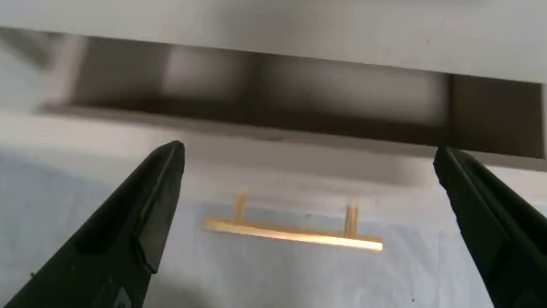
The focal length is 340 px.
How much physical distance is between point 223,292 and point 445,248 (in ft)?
1.555

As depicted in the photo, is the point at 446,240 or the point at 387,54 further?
the point at 446,240

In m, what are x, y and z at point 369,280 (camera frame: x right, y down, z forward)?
(0.198, 0.262, 0.678)

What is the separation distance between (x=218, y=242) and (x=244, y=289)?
0.110m

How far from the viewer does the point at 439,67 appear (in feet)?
0.643

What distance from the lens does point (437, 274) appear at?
67.5 cm

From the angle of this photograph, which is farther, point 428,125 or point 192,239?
point 192,239

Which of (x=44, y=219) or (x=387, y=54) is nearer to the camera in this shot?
(x=387, y=54)

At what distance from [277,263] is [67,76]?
0.546 m

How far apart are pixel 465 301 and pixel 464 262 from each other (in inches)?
3.05

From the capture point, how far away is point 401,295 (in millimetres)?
668

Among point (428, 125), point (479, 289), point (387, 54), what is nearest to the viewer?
point (387, 54)

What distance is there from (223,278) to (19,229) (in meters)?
0.461

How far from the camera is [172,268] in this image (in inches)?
27.41

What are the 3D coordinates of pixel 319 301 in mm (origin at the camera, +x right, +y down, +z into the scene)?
(93, 300, 672)

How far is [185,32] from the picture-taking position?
0.637 feet

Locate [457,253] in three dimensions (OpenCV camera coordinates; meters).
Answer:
(0.388, 0.211, 0.687)

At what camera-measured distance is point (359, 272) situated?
68.3 centimetres

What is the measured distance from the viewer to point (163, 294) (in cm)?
68.5

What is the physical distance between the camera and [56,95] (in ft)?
0.822

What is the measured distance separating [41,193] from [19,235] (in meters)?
0.098

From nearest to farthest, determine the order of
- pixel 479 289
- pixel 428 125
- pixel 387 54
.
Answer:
pixel 387 54 < pixel 428 125 < pixel 479 289

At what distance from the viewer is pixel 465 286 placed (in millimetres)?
667
